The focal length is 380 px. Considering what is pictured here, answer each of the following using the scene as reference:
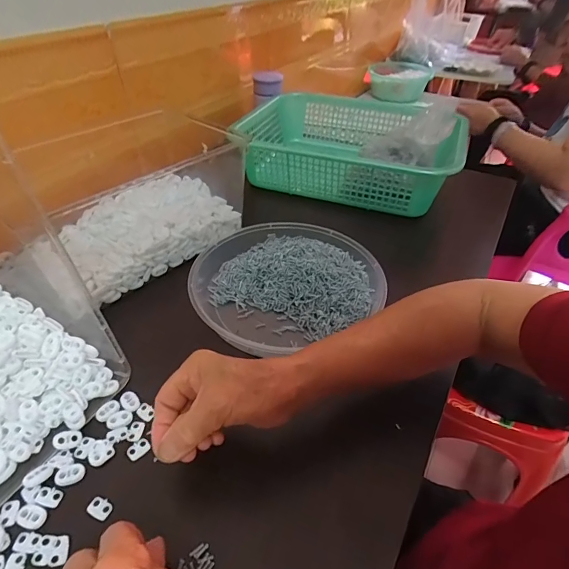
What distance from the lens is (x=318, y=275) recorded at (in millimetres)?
476

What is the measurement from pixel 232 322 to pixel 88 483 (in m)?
0.208

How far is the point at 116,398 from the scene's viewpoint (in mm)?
374

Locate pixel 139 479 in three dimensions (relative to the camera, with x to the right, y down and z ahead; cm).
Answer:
(-12.1, 16.3, 31.9)

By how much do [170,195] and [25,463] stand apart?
368 mm

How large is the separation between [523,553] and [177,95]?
3.146 ft

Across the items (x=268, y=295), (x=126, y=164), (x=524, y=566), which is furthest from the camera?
(x=126, y=164)

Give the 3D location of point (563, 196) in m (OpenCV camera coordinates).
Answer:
(0.738, -0.234, 1.011)

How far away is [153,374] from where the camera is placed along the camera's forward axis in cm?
44.8

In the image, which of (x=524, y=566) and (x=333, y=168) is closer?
(x=524, y=566)

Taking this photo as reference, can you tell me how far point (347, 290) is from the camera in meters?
0.473

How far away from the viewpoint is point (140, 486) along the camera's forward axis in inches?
12.39

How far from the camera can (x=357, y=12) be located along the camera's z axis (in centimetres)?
142.4

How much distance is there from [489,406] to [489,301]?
19.73 inches

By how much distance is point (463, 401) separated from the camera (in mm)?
733

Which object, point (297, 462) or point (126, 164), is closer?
point (297, 462)

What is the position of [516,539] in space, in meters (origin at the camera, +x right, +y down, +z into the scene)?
(0.159, 0.175, 0.262)

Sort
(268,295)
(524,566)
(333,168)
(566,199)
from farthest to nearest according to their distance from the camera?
1. (566,199)
2. (333,168)
3. (268,295)
4. (524,566)

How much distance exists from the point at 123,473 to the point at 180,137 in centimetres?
55.8

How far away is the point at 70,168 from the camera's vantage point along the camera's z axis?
2.142ft

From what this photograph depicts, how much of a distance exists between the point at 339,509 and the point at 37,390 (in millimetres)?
287

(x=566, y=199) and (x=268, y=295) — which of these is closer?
(x=268, y=295)

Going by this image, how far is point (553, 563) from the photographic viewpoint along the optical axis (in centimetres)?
22.6
